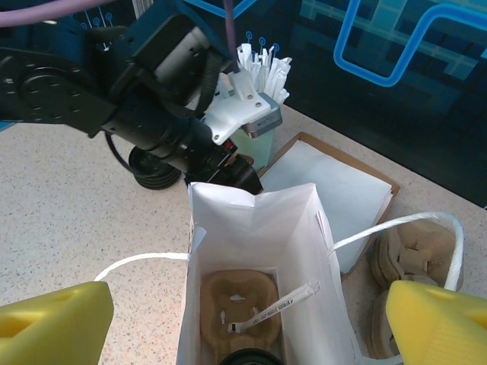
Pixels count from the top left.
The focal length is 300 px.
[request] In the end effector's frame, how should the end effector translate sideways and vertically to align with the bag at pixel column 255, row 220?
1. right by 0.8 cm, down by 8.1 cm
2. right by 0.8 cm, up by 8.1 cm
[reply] 1
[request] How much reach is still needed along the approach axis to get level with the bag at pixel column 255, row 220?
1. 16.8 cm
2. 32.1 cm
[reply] 1
